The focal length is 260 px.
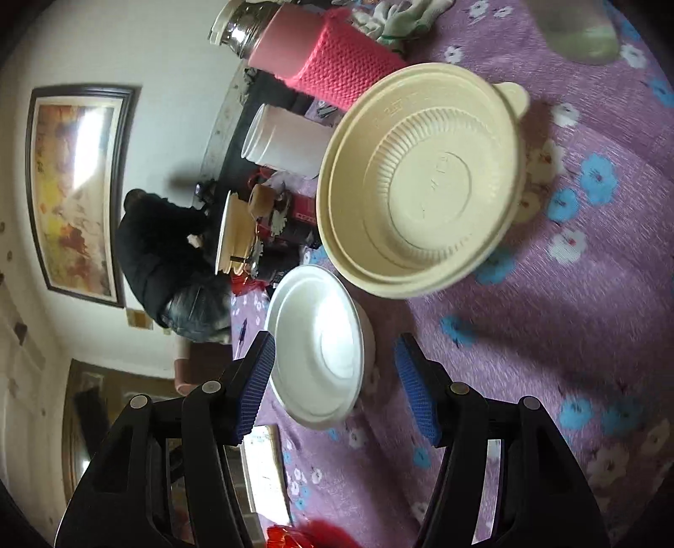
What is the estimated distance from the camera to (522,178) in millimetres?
78

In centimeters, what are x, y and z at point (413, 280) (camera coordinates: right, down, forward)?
(4.1, 0.2, 12.9)

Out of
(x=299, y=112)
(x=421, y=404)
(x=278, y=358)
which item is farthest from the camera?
(x=299, y=112)

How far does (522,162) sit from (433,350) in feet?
0.379

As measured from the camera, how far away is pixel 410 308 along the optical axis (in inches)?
6.65

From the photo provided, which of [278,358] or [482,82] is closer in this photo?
[482,82]

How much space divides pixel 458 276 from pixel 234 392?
10.0cm

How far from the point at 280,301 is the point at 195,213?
109.5 centimetres

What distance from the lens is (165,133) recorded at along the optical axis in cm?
111.5

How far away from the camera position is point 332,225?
0.179 meters

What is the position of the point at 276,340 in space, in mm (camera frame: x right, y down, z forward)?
(-55, 62, 241)

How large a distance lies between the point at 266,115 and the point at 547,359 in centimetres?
34.0

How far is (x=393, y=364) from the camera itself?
0.173 metres

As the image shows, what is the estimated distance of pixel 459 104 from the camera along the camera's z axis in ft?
0.383

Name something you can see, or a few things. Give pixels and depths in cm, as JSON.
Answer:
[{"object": "cream bowl", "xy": [421, 181], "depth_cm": 16.6}, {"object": "white bowl", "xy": [320, 350], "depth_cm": 24.3}]

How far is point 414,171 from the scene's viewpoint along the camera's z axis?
171mm

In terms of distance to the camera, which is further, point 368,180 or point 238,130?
point 238,130

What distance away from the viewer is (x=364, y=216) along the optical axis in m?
0.186
